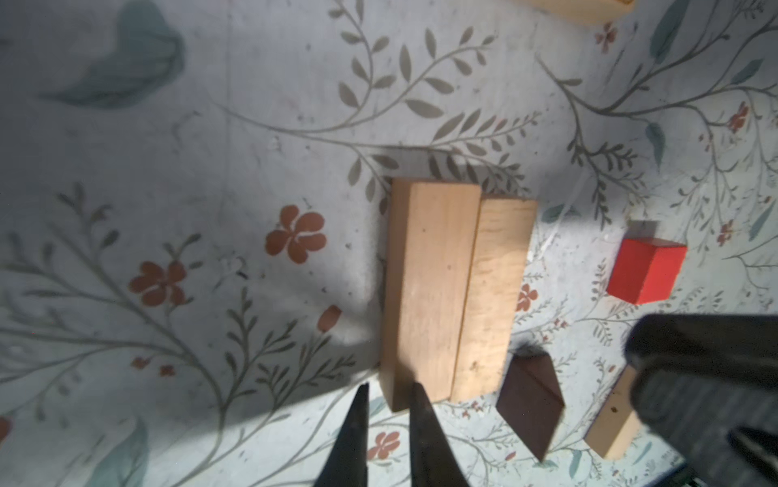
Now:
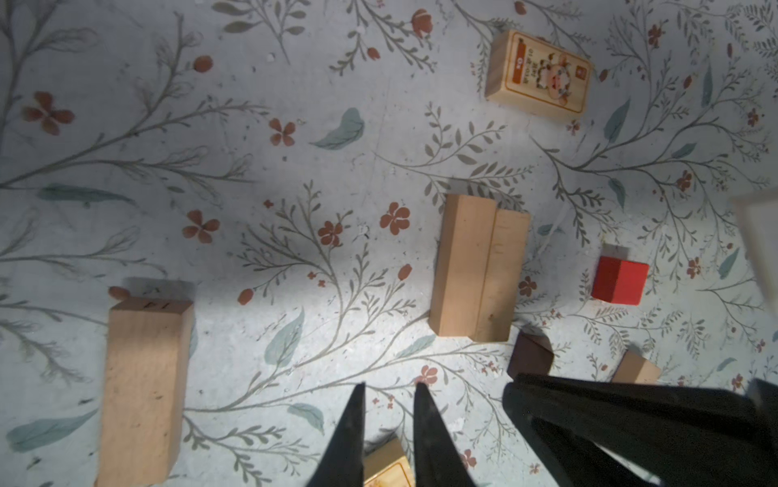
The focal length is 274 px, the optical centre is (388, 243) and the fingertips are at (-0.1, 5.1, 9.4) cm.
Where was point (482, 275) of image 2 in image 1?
[459, 311]
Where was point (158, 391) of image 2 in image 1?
out of view
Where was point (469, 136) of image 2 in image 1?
[426, 60]
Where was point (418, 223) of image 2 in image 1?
[343, 235]
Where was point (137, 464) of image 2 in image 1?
out of view
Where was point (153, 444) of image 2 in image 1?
out of view
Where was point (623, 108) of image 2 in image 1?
[682, 1]
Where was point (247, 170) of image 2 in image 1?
out of view
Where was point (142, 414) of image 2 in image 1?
out of view
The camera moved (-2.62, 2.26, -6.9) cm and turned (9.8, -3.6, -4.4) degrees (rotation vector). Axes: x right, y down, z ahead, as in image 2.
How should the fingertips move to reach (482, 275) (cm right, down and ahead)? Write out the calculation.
Match in image 1: (459, 311)
Lens distortion: small
With the camera's turn undone = (459, 311) rotated by (-9.8, 3.6, 4.4) degrees = (475, 372)
Parallax in y = 372 − 275 = 97 px
Pixels from centre = 372 − 243 = 129 px
Depth = (focal length × move down − pixels from centre × move ahead) / parallax = (274 × 2.26 − 129 × (-6.9)) / 97 = (619.24 − (-890.1)) / 97 = 1509.34 / 97 = 15.6 cm
Right of the camera = (x − centre x) × depth / focal length = (482 − 388) × 15.6 / 274 = 5.4 cm
Down from the camera = (y − centre y) × depth / focal length = (275 − 243) × 15.6 / 274 = 1.8 cm
Offset = (right, down, depth) − fingertips = (5.4, 1.8, 15.6) − (-0.1, 5.1, 9.4) = (5.5, -3.3, 6.2) cm
Between the fingers? no
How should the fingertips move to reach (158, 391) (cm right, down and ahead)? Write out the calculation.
Match in image 1: out of view, so can't triangulate
Depth by eye ≈ 11.8 cm
Right of the camera ≈ -10.0 cm
Down from the camera ≈ 5.9 cm
Offset = (right, down, depth) − fingertips = (-10.0, 5.9, 11.8) − (-0.1, 5.1, 9.4) = (-9.9, 0.8, 2.4) cm
Between the fingers? no
